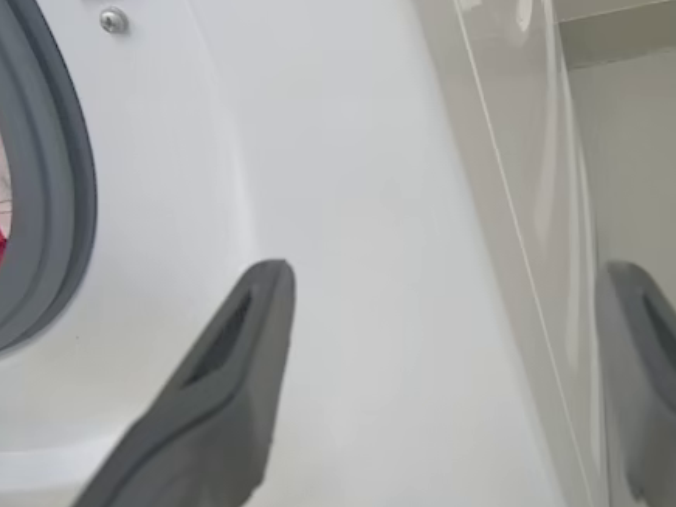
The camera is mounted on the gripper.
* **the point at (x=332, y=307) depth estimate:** 273 mm
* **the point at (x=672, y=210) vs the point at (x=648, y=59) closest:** the point at (x=672, y=210)
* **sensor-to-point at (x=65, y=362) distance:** 367 mm
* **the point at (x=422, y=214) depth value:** 235 mm
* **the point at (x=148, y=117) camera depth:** 256 mm
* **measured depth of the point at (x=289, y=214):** 248 mm
